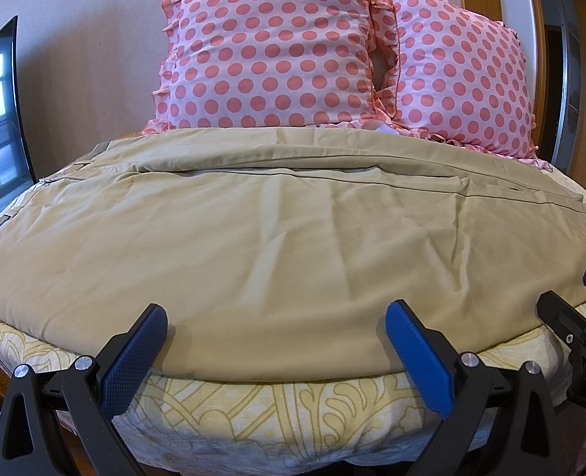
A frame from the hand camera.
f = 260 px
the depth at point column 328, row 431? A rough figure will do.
7 centimetres
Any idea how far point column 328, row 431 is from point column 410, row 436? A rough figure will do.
4 centimetres
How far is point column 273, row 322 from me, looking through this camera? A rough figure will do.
11 centimetres
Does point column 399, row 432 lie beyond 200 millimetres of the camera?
no
